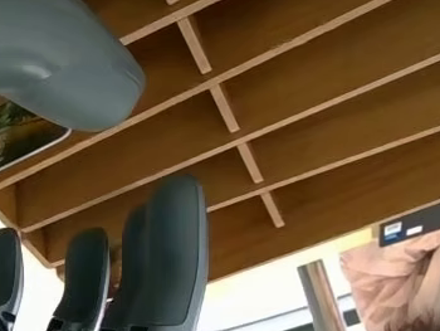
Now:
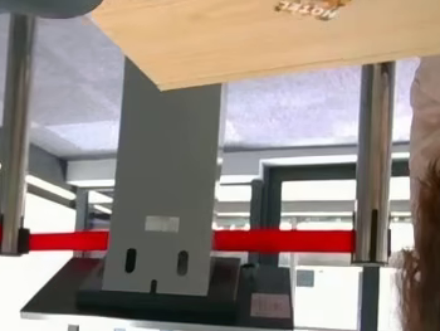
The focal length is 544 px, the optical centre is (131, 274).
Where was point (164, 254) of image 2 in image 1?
out of view
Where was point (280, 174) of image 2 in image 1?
out of view
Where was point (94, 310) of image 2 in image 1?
out of view
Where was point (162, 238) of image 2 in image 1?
out of view
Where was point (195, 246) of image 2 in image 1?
out of view
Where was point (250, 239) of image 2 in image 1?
out of view
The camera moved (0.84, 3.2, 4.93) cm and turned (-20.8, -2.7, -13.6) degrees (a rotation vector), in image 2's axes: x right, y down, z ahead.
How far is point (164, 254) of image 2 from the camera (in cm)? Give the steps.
Same point in image 1: out of view, so can't triangulate
Depth ≈ 105.4 cm
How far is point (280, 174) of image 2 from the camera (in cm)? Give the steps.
Same point in image 1: out of view, so can't triangulate
Depth ≈ 374.7 cm
